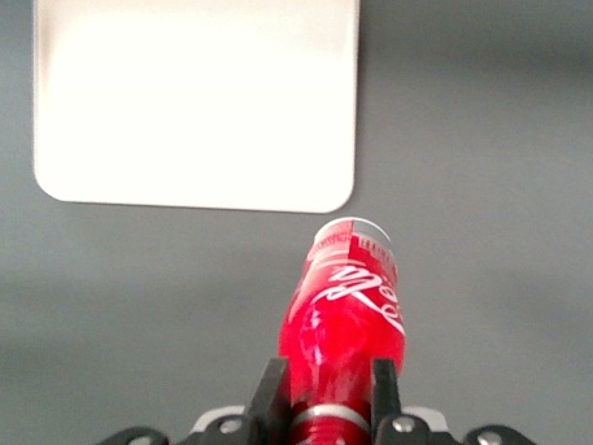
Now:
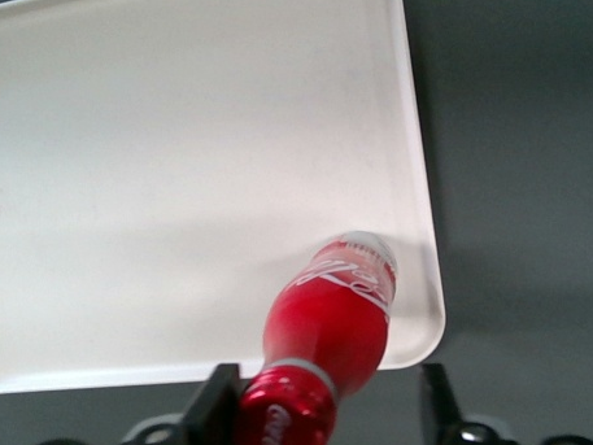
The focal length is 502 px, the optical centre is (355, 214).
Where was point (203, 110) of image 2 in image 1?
[233, 45]
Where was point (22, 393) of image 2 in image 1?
[82, 202]
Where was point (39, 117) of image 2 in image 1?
[136, 32]
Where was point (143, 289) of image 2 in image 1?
[175, 145]
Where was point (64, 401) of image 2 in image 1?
[108, 210]
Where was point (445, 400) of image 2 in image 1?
on the gripper
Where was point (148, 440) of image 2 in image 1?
on the gripper
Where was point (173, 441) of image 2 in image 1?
on the gripper
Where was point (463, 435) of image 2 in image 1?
on the gripper
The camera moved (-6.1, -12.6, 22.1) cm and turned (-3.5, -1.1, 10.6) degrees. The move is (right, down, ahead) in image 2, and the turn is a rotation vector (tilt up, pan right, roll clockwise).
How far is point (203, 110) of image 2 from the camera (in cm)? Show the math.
Match in image 1: (233, 45)
Lens distortion: small
Without the rotation = (233, 45) rotated by (3.5, 1.1, -10.6) degrees = (208, 36)
Parallax in y = 36 − 110 = -74 px
Pixels from centre = 36 − 214 = -178 px
Depth = (focal length × move down − pixels from centre × move ahead) / parallax = (502 × (-12.6) − (-178) × 22.1) / (-74) = (-6325.2 − (-3933.8)) / (-74) = -2391.4 / (-74) = 32.3 cm
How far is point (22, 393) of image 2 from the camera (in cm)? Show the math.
Match in image 1: (82, 202)
Lens distortion: small
Without the rotation = (82, 202) rotated by (3.5, 1.1, -10.6) degrees = (94, 221)
Parallax in y = 221 − 393 = -172 px
Pixels from centre = 221 − 214 = 7 px
Depth = (focal length × move down − pixels from centre × move ahead) / parallax = (502 × (-12.6) − 7 × 22.1) / (-172) = (-6325.2 − 154.7) / (-172) = -6479.9 / (-172) = 37.7 cm
